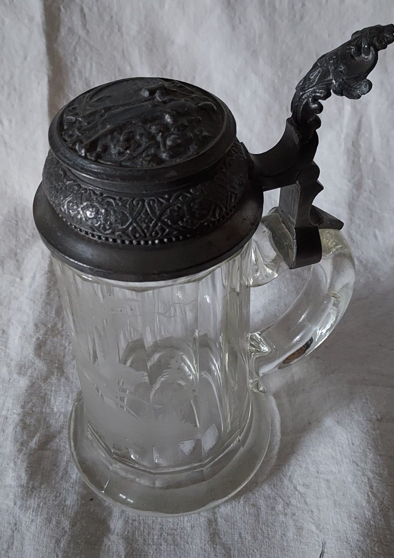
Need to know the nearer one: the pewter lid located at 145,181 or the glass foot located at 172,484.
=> pewter lid
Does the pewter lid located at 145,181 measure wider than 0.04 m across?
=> yep
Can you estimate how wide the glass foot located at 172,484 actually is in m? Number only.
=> 0.082
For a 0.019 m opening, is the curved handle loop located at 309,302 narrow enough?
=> nope
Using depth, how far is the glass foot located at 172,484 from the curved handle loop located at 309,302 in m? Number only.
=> 0.103
